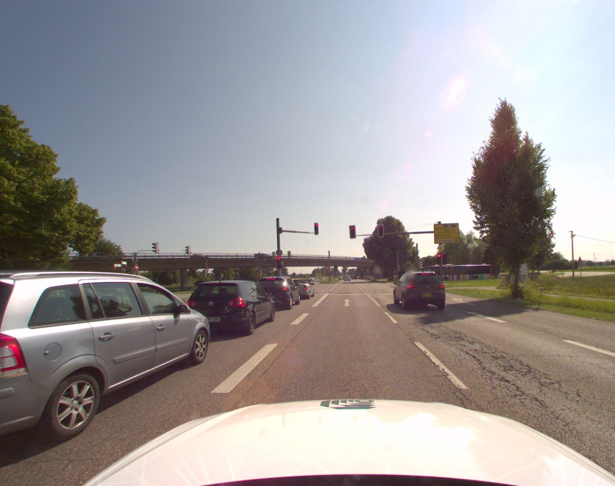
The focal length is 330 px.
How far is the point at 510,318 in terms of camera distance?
1005 centimetres

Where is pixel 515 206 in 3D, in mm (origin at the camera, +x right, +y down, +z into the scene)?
(11319, -1948, 16937)

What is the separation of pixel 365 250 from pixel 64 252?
191 feet

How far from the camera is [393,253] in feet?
239

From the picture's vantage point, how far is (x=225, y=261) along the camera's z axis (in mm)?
79573

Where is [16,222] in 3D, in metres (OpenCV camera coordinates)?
(-17.44, -1.11, 22.36)

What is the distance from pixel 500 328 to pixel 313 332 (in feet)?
16.9

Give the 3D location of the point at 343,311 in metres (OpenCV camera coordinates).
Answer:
(1.61, 2.89, 13.80)

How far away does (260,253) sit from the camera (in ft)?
217

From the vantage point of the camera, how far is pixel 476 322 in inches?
373

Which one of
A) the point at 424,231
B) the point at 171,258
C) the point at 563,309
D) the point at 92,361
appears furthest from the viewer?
the point at 171,258

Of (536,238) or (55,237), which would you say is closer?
(536,238)

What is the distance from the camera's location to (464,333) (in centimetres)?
774

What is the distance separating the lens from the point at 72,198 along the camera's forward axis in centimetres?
2441

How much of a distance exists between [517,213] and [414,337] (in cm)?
1369

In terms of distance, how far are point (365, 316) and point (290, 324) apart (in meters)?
3.02

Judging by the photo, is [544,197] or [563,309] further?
[544,197]

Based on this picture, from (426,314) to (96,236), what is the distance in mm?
27301

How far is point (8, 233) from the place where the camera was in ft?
73.9

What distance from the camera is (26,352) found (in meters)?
3.03

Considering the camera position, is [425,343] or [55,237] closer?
[425,343]

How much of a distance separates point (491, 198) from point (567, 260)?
2471cm

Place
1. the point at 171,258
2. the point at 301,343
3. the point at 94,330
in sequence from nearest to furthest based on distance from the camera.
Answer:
1. the point at 94,330
2. the point at 301,343
3. the point at 171,258
